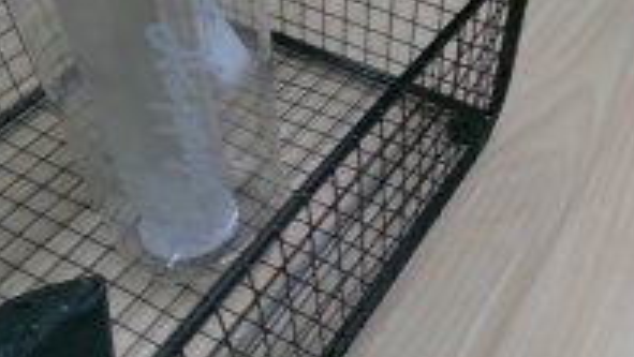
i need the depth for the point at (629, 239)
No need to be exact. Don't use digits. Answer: thirty centimetres
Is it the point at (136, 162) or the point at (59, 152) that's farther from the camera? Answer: the point at (59, 152)
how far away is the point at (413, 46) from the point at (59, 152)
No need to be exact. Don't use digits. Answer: twenty centimetres
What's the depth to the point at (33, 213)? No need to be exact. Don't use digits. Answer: thirty-two centimetres
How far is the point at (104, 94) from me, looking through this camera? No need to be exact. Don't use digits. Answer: twenty-one centimetres
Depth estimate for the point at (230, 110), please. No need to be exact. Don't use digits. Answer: twenty-three centimetres
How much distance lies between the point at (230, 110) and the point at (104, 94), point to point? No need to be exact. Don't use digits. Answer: four centimetres
